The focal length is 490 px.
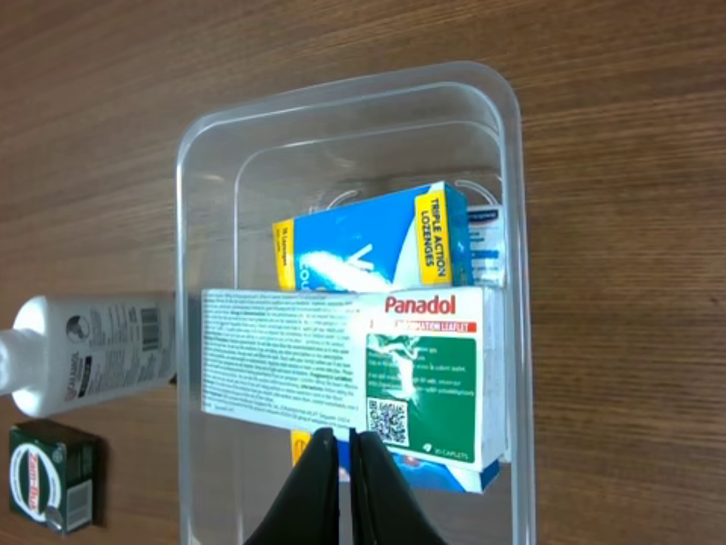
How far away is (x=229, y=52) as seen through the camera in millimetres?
304

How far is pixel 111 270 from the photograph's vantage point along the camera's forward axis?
13.39 inches

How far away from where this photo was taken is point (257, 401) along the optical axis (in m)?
0.186

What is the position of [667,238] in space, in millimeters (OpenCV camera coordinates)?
(134, -15, 216)

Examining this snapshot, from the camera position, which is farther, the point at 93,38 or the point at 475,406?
the point at 93,38

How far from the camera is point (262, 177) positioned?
11.34 inches

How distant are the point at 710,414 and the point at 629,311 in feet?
0.173

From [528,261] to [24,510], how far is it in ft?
1.232

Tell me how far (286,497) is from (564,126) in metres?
0.220

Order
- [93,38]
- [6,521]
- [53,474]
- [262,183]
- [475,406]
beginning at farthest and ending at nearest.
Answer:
[6,521], [93,38], [53,474], [262,183], [475,406]

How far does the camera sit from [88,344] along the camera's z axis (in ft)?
0.816

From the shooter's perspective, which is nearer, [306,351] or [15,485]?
[306,351]

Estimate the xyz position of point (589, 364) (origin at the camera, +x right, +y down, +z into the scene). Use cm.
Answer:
(10.4, 4.2, 22.8)

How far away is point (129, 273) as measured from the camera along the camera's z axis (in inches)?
13.15

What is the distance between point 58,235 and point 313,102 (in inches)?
10.95

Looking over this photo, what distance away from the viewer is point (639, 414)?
220 mm

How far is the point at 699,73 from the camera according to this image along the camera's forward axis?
0.695ft
